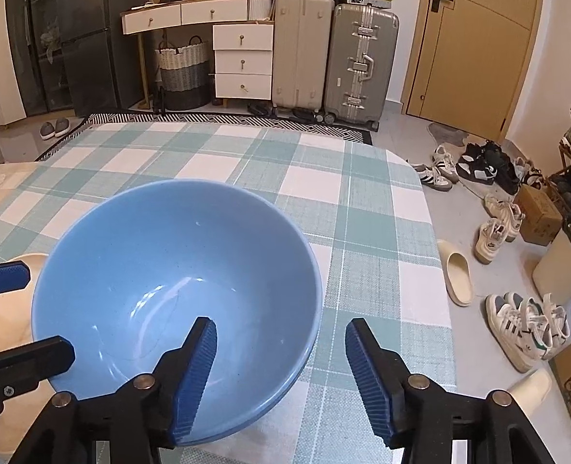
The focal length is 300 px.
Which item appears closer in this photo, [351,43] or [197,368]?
[197,368]

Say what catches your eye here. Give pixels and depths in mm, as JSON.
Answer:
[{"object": "light blue bowl", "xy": [171, 285], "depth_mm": 224}]

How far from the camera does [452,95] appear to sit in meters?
1.939

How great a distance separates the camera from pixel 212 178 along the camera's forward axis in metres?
0.423

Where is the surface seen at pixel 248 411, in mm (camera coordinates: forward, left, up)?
(111, 16, -78)

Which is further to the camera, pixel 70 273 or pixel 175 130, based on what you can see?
pixel 175 130

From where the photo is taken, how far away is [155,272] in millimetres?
218

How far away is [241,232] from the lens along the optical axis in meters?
0.219

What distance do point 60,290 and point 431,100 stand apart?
8.371 feet

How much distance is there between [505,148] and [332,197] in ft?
8.269

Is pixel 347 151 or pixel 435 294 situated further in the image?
pixel 347 151

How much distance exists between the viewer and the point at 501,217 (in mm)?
1135

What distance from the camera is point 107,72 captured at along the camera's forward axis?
164.9 cm

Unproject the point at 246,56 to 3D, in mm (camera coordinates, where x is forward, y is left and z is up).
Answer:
(1585, 231, 1087)

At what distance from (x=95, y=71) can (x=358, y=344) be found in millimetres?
2465

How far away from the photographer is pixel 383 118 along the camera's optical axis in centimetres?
201.4

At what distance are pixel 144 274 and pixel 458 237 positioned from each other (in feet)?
3.996

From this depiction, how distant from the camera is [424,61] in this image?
181.9 centimetres
